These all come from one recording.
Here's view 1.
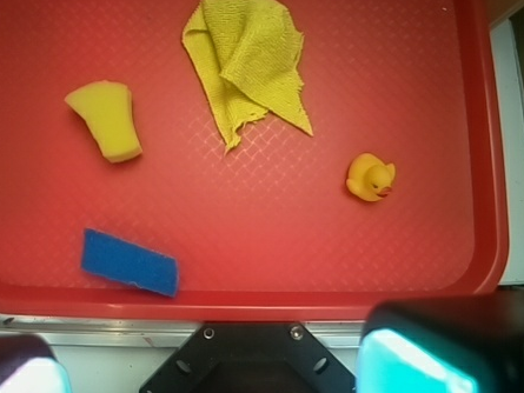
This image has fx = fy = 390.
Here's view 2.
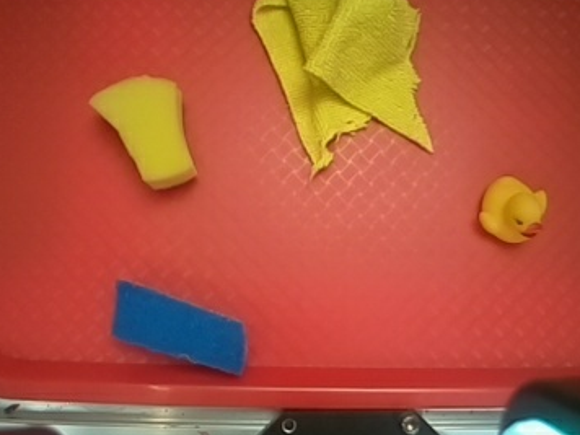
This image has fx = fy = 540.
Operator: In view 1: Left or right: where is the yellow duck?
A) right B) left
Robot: A) right
